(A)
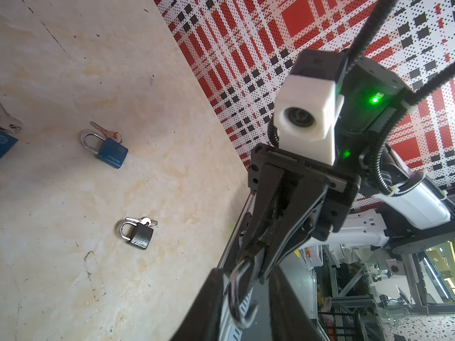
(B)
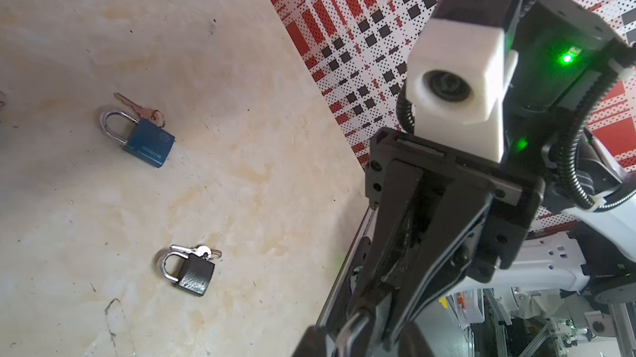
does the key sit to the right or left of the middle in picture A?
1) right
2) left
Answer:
2
